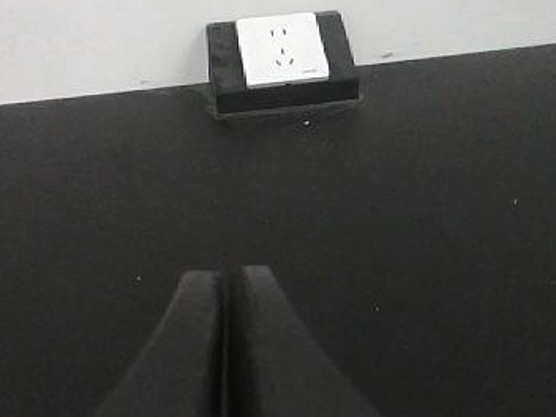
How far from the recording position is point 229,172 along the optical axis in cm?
67.1

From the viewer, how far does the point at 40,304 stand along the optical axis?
52.9cm

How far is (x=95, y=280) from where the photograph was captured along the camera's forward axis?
548 millimetres

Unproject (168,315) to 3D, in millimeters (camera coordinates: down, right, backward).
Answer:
(14, -14, -101)

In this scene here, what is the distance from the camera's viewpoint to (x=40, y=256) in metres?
0.57

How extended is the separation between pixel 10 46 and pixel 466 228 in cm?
50.2

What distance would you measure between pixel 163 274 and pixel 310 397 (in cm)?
47.8

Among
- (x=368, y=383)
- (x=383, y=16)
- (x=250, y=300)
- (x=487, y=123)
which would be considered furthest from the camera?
(x=383, y=16)

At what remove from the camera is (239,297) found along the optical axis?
0.11 metres

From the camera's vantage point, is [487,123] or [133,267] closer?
[133,267]

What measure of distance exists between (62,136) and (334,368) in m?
0.70

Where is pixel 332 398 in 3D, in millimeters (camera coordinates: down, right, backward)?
(19, 5, -83)

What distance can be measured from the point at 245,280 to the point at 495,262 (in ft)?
1.49

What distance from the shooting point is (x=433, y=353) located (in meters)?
0.48

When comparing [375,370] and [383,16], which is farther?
[383,16]

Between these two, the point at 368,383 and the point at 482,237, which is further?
the point at 482,237

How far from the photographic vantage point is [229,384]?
0.10m

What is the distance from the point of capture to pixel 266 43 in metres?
0.79

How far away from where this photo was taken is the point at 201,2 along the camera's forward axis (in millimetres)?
802

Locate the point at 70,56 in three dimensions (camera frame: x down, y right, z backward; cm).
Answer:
(-16.3, -22.2, -80.8)

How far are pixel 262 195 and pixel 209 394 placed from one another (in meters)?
0.55

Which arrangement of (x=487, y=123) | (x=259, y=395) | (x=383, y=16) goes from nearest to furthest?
1. (x=259, y=395)
2. (x=487, y=123)
3. (x=383, y=16)

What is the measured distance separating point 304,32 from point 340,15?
2.03 inches
